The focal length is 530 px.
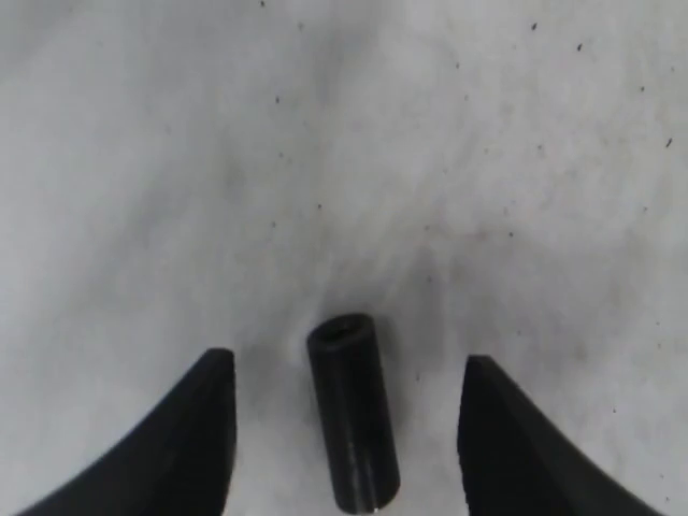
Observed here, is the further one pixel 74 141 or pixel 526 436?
pixel 74 141

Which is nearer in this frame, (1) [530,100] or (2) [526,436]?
(2) [526,436]

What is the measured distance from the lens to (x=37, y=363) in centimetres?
15.5

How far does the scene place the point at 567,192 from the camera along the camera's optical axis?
0.162 m

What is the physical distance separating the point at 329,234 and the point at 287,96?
0.139 feet

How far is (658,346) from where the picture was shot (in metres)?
0.171

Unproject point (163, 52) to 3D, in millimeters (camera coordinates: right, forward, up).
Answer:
(-50, 148, 51)

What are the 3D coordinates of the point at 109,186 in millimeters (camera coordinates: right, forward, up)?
(-66, 151, 14)

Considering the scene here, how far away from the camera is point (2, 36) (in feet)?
0.460

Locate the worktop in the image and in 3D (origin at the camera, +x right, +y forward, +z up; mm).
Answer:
(323, 129), at (-6, 156, 31)

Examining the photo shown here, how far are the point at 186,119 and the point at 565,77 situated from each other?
11.1 centimetres

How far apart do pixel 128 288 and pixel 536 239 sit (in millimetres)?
124

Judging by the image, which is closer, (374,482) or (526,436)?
(526,436)

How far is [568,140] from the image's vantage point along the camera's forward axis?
16.0 centimetres

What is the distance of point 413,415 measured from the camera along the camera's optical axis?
0.167 m

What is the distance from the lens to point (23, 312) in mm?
153

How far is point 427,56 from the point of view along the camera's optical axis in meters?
0.155

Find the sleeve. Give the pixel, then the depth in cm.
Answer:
(353, 414), 14.6 cm

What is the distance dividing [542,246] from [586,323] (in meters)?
0.028
